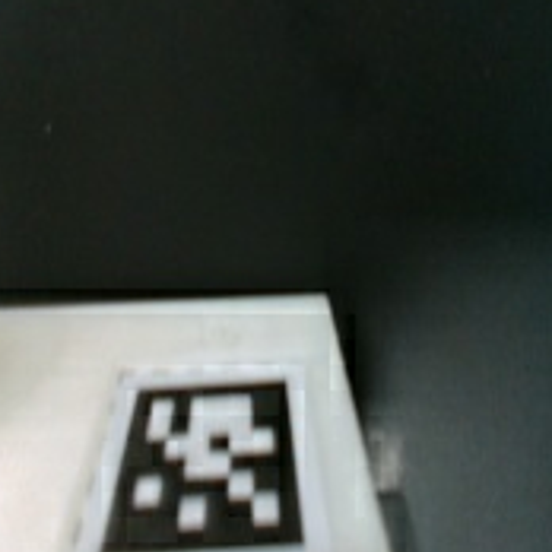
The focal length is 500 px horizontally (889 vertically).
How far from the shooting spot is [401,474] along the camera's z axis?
3.65 inches

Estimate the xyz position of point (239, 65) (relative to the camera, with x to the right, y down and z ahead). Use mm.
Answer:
(-6, -18, 77)

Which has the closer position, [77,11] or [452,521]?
[77,11]

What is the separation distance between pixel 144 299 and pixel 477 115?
56 millimetres

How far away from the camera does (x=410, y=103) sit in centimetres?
7.9

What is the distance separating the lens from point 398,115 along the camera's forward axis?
0.261 ft

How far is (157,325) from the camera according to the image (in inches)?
3.35

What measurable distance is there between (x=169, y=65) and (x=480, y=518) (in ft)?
0.237

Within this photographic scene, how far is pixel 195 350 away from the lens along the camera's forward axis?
0.269 ft

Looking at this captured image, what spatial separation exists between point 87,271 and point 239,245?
0.083ft

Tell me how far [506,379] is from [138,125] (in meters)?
0.067

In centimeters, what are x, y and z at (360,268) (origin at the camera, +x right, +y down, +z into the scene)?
(1.4, -0.1, 8.4)

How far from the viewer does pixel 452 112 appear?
80 mm

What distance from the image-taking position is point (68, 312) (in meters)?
0.083

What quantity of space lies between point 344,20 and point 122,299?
44 millimetres

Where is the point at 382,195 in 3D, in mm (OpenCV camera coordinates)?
(17, -7, 82)

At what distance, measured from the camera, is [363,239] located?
8.3 cm

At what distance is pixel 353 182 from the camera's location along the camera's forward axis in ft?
0.266
